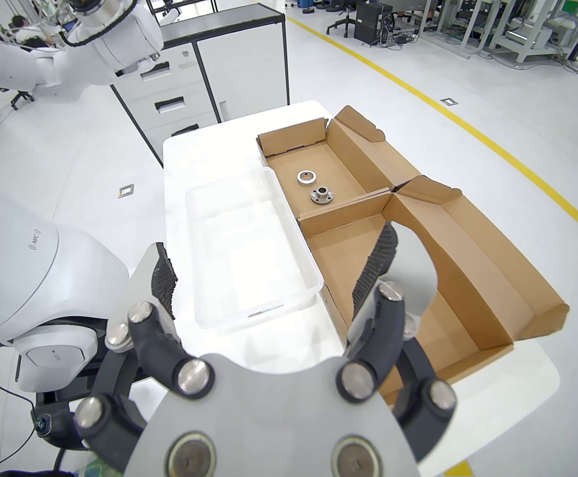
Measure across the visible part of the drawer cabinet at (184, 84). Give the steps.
Physical span ≈ 75.1 cm
Edge pixels: (127, 112), (285, 36)
Span in the image = √((285 − 127)² + (112 − 36)²) = 175 px
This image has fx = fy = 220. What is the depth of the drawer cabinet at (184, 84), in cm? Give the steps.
Depth = focal length × physical span / span in the image = 220 × 75.1 / 175 = 94.4 cm
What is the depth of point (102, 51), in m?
0.35
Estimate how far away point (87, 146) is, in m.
2.02
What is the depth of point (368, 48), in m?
2.83
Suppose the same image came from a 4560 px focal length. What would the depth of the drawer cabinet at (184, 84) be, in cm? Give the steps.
Depth = focal length × physical span / span in the image = 4560 × 75.1 / 175 = 1956.9 cm
